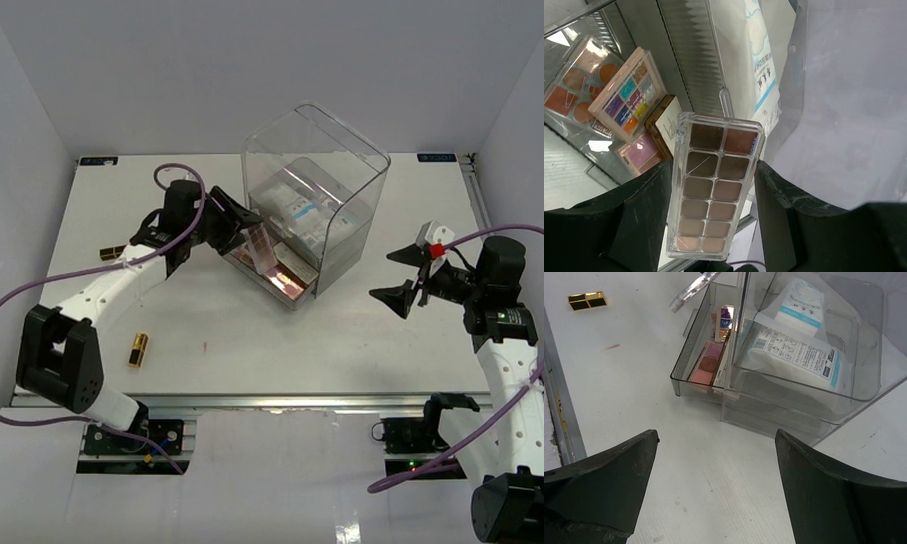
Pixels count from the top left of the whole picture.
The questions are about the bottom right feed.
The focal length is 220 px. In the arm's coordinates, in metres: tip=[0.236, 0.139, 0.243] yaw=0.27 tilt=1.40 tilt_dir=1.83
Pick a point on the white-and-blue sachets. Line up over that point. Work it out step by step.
White-and-blue sachets: at (794, 351)
Where the gripper would land: (707, 493)
Gap right in the picture ~ 0.100 m
Gap up in the picture ~ 0.151 m
Picture right, in the arm's axes = (cos(yaw), sin(yaw)) = (cos(0.27), sin(0.27)) = (0.964, 0.267)
Picture up, in the arm's axes = (-sin(yaw), cos(yaw)) = (-0.267, 0.964)
Move = gap right * picture right + gap up * picture up = 0.100 * (0.964, 0.267) + 0.151 * (-0.267, 0.964) = (0.056, 0.172) m
Goal = tip + move = (0.236, 0.139) + (0.056, 0.172) = (0.292, 0.311) m
Distance to move = sqrt(0.056**2 + 0.172**2) = 0.181 m
Lined up before moving (within 0.02 m)? 0.181 >= 0.02, so no
